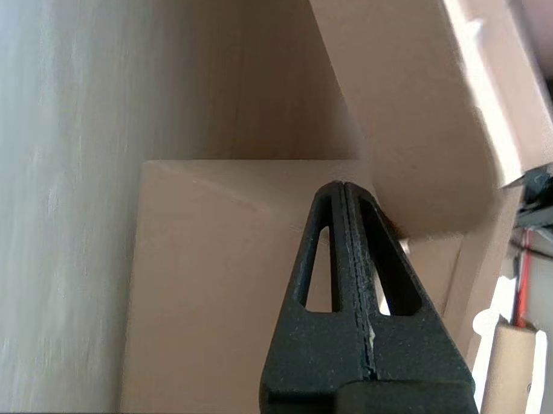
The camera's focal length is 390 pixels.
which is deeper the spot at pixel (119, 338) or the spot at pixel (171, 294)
The spot at pixel (119, 338).

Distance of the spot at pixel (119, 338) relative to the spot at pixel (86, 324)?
2.6 cm.

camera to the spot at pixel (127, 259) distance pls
25.8 cm.

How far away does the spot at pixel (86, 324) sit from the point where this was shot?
24.2 cm.

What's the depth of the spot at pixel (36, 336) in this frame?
22.2 cm.

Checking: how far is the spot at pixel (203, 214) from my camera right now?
19.5 cm.

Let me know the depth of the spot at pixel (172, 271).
21.6 cm.

